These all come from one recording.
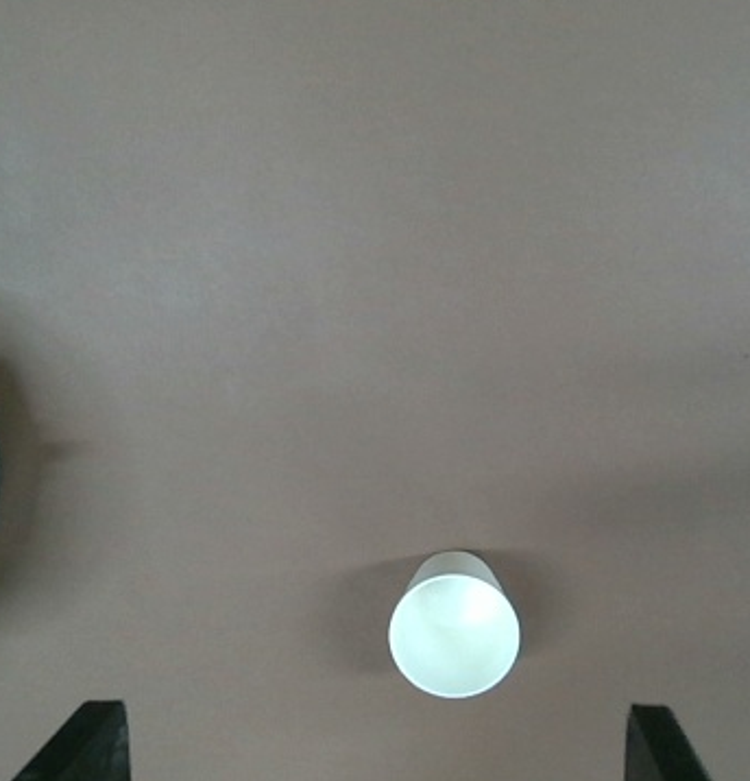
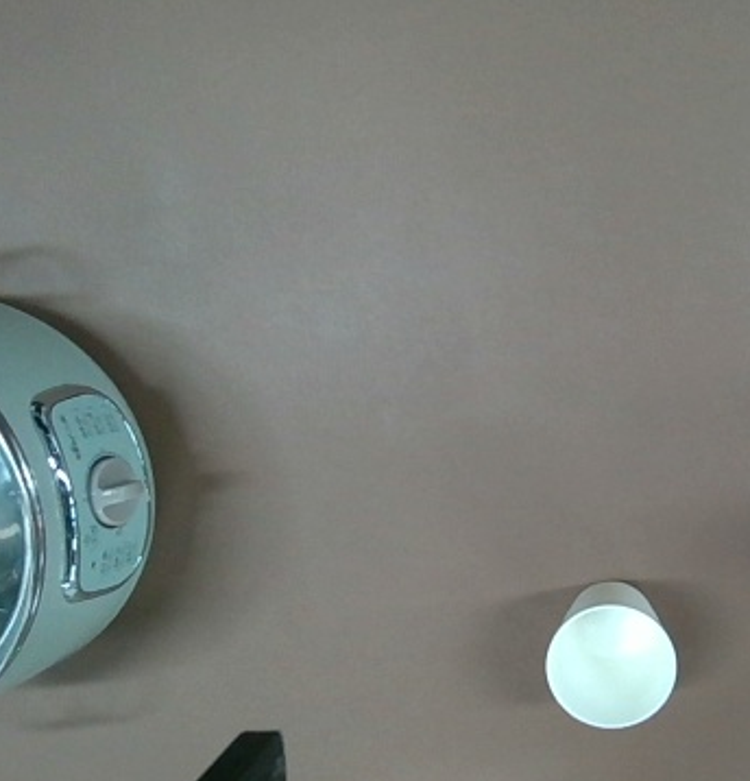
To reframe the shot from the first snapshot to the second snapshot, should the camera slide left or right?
left
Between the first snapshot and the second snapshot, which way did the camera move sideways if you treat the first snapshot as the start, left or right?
left
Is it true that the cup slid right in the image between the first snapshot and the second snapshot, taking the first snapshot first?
yes
